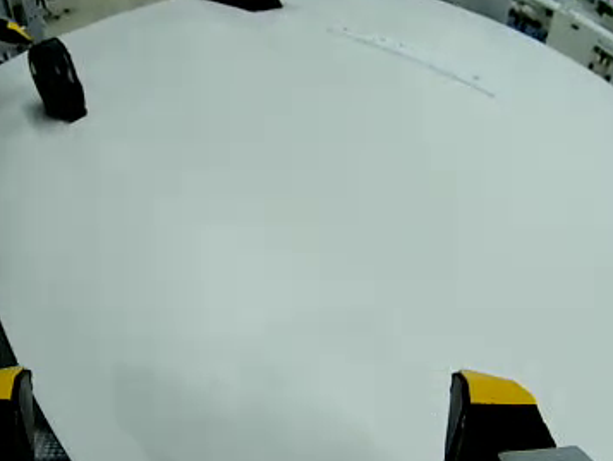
1. How far is pixel x=371, y=124 from where the picture was taken in cm?
35.2 cm
2. Could you figure out which of pixel x=550, y=227 and pixel x=138, y=57 is farther away?
Pixel x=138, y=57
3. Compared with pixel x=48, y=193, is pixel x=148, y=391 closer to the camera?
Yes
4. Relative to pixel x=72, y=346, how far back does pixel x=83, y=74 sit in cm?
21.0 cm
5. How far is pixel x=148, y=391 located from pixel x=550, y=227 in cm?
34.4 cm
